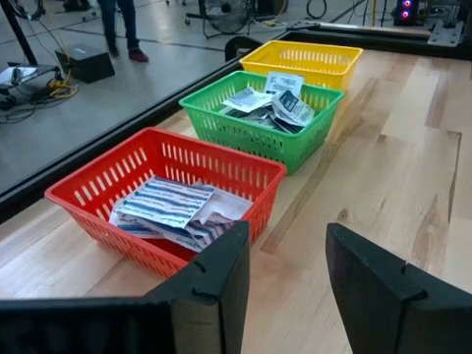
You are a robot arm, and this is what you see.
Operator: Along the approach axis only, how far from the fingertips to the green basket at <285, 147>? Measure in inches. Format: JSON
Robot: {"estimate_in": 8.2}
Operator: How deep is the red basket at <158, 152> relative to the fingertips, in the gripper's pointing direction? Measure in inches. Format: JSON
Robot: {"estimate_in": 8.1}
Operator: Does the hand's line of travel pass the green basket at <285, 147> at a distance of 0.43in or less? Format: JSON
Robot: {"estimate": false}
